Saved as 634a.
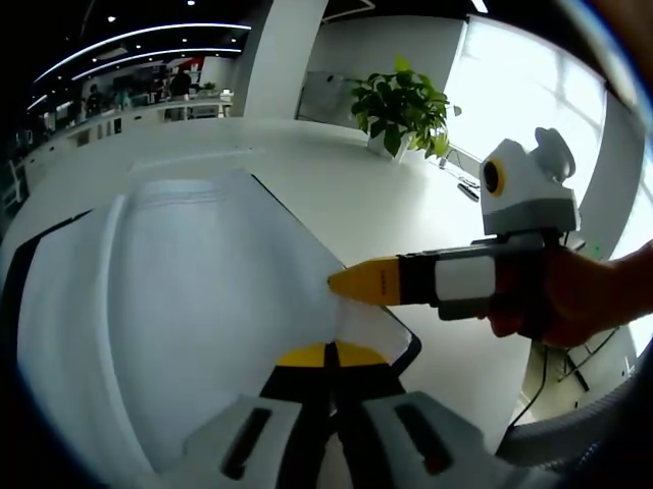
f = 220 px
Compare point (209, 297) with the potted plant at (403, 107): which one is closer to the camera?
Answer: point (209, 297)
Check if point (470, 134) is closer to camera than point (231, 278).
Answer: no
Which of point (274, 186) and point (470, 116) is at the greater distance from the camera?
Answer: point (470, 116)
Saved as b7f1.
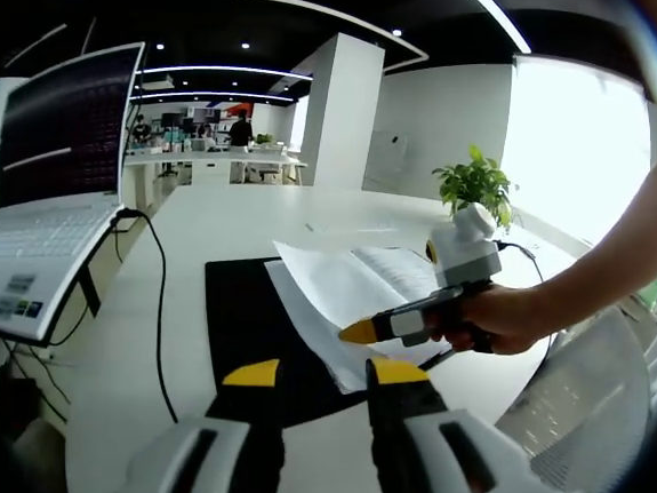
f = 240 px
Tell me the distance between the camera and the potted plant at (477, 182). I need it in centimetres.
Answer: roughly 84.3 cm
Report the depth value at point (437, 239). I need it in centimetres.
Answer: roughly 22.4 cm
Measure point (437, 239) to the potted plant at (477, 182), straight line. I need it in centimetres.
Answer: roughly 84.5 cm
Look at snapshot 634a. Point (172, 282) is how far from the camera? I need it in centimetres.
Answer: roughly 11.6 cm
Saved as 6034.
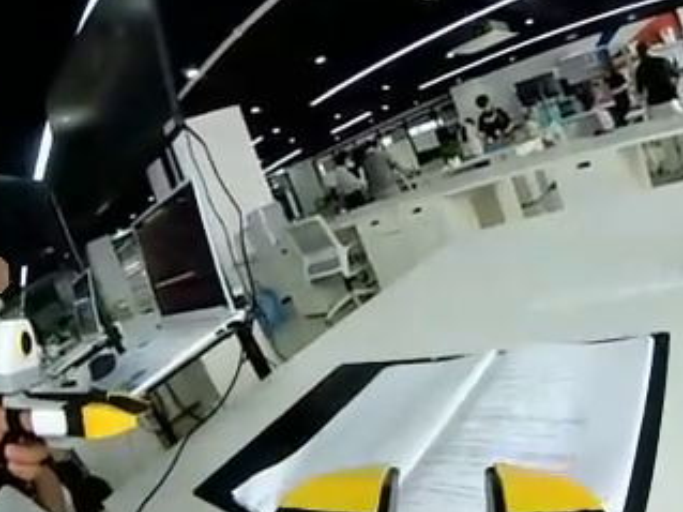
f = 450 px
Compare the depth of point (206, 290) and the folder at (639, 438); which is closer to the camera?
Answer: the folder at (639, 438)
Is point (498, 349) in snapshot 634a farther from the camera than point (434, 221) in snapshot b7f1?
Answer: no
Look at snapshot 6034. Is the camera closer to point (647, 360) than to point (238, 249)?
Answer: yes
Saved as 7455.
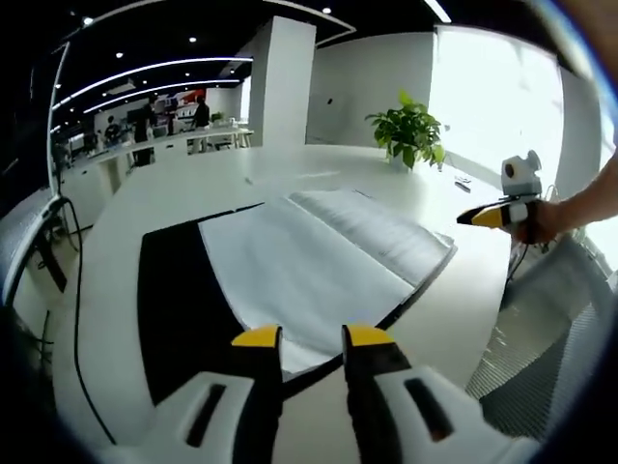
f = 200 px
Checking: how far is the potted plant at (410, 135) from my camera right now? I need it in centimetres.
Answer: roughly 73.9 cm
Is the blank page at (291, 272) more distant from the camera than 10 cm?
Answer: yes
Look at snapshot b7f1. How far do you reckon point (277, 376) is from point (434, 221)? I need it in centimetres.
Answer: roughly 103.1 cm
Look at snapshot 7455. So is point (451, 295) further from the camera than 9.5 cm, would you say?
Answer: yes
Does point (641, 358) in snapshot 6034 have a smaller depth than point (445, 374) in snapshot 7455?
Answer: no
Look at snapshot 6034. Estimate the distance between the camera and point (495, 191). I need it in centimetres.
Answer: roughly 334.0 cm
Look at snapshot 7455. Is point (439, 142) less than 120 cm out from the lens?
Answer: yes
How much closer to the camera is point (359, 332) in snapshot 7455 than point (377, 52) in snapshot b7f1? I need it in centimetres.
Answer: 233.1 cm
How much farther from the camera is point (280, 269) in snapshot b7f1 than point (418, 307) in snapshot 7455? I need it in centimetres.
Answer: 22.0 cm
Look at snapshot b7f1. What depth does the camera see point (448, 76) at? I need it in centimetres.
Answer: roughly 239.5 cm
